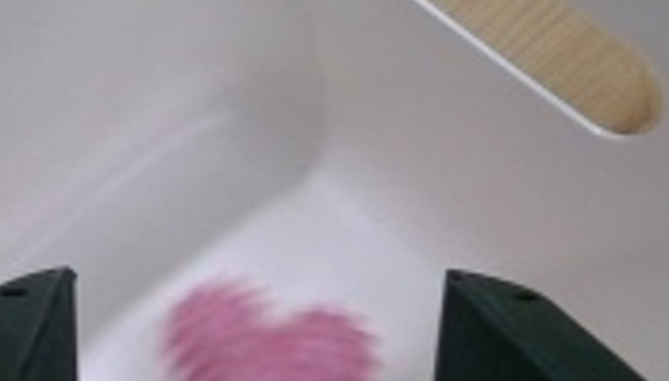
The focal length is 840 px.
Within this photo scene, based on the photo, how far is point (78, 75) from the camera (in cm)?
23.7

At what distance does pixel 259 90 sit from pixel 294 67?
0.016 metres

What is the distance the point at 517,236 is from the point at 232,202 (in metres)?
0.090

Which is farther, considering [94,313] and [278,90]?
[278,90]

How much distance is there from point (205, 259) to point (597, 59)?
168 millimetres

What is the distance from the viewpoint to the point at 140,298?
26.1 cm

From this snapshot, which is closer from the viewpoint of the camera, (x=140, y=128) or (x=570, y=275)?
(x=570, y=275)

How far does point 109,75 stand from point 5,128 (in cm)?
3.7

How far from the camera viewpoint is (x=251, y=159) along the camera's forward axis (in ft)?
0.940

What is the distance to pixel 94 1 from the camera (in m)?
0.223

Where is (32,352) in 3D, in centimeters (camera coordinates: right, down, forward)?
(-3.0, 1.6, 7.9)

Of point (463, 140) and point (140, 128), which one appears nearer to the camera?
point (463, 140)

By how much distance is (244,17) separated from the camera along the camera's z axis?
0.261m

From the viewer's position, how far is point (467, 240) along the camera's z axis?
0.884 feet

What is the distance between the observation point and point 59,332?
89mm

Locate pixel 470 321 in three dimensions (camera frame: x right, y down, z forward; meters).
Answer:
(0.015, 0.015, 0.097)

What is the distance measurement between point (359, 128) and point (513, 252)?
0.061 meters

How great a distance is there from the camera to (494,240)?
26.1 cm

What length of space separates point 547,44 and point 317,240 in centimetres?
12.4

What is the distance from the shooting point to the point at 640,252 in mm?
220

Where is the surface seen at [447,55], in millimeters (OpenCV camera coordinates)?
(27, -34, 228)
